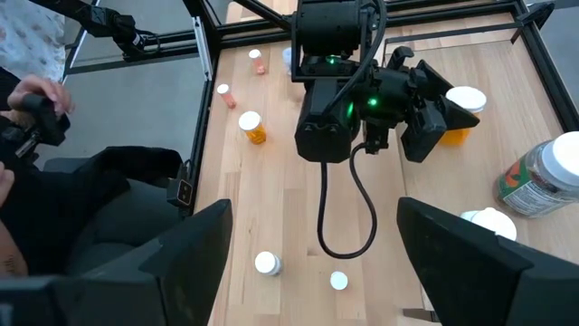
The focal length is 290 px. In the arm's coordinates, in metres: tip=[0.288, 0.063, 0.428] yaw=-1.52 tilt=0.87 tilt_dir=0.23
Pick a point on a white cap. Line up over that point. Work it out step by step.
White cap: at (559, 155)
Where the gripper would land: (351, 297)
Offset right in the image ~ 0.212 m
Offset up in the image ~ 0.104 m
Image right, in the arm's axes = (cos(yaw), sin(yaw)) = (cos(-1.52), sin(-1.52)) = (0.051, -0.999)
Image up, in the arm's axes = (-sin(yaw), cos(yaw)) = (0.999, 0.051)
Move = offset right * image right + offset up * image up = 0.212 * (0.051, -0.999) + 0.104 * (0.999, 0.051) = (0.115, -0.206) m
New position = tip + move = (0.288, 0.063) + (0.115, -0.206) = (0.403, -0.143) m
Length of the move = sqrt(0.115**2 + (-0.206)**2) = 0.236 m
Lined up to begin with (within 0.02 m)? 0.236 >= 0.02, so no
